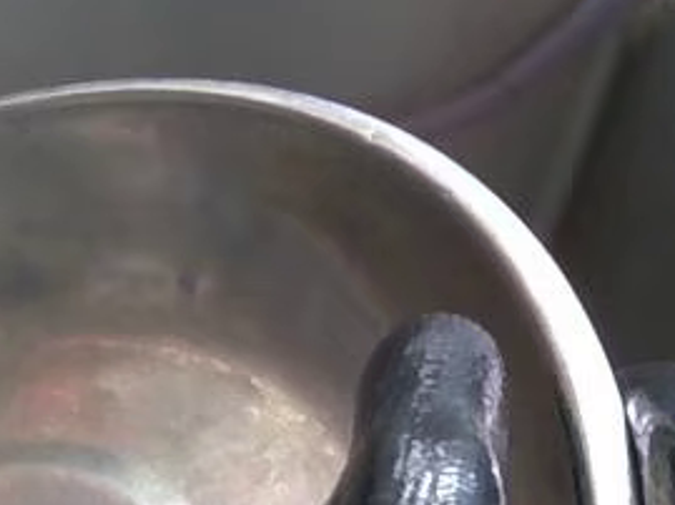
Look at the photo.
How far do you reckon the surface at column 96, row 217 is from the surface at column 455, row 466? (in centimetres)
They're about 13 centimetres apart.

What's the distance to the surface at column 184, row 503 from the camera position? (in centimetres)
Roughly 16 centimetres.

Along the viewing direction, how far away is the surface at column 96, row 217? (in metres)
About 0.18 metres.

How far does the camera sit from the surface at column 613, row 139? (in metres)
I'd say 0.34 metres.

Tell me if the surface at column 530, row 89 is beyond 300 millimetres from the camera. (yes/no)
yes

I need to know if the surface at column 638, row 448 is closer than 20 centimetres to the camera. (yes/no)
yes

